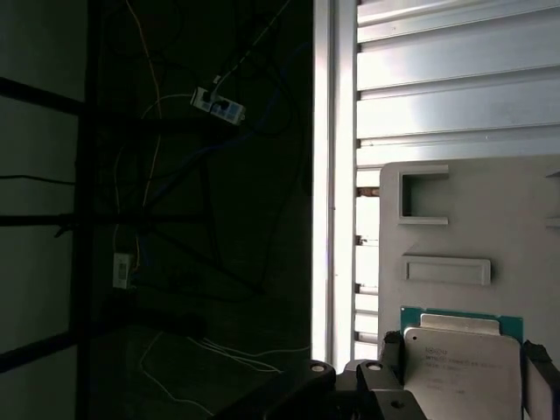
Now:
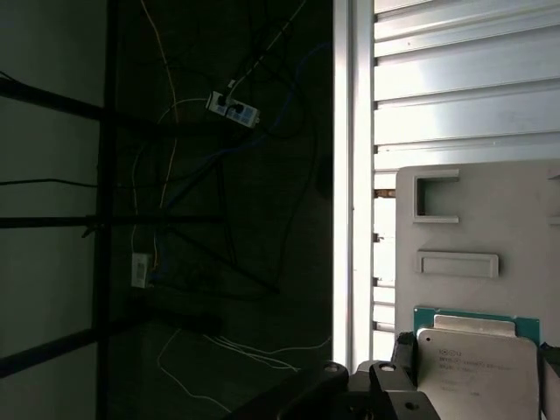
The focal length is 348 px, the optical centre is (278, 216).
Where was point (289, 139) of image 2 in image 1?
[275, 137]
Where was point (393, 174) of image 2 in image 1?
[377, 171]
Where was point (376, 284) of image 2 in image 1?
[358, 291]
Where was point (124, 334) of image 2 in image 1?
[105, 337]
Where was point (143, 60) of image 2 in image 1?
[125, 54]
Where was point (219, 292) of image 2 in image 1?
[202, 293]
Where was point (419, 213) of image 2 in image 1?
[405, 213]
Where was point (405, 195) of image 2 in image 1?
[390, 194]
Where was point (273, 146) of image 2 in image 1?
[259, 144]
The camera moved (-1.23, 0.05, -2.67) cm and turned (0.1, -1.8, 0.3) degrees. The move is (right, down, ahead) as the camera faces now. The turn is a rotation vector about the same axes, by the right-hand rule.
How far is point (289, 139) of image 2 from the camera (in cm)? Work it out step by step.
Same point in image 1: (275, 137)
Lens distortion: small
With the camera's turn undone = (275, 137) rotated by (-0.1, 1.8, -0.3) degrees = (286, 138)
Disparity in x = 286 - 289 = -3 px, too small to triangulate
Depth by eye ≈ 112.9 cm
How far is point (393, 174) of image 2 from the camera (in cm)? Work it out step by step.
Same point in image 1: (377, 171)
Lens distortion: small
With the camera's turn undone = (377, 171) rotated by (-0.1, 1.8, -0.3) degrees = (389, 171)
Disparity in x = 389 - 393 = -4 px, too small to triangulate
Depth by eye ≈ 28.2 cm
